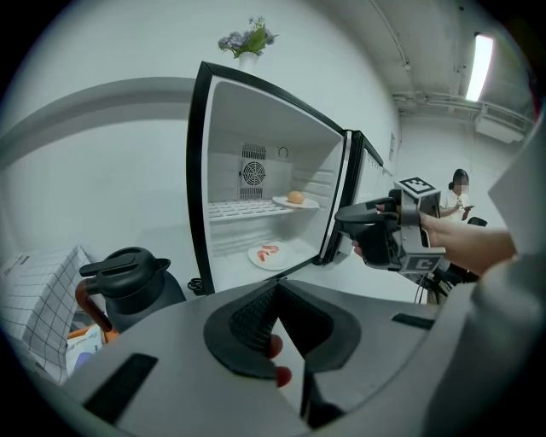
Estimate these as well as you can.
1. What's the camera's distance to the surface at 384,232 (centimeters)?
17.6 cm
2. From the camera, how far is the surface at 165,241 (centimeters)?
50.7 cm
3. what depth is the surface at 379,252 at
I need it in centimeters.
17.5 cm
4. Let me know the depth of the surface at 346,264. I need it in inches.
19.5 in
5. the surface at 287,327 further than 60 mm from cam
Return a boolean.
true
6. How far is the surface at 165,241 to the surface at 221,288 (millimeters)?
460 mm
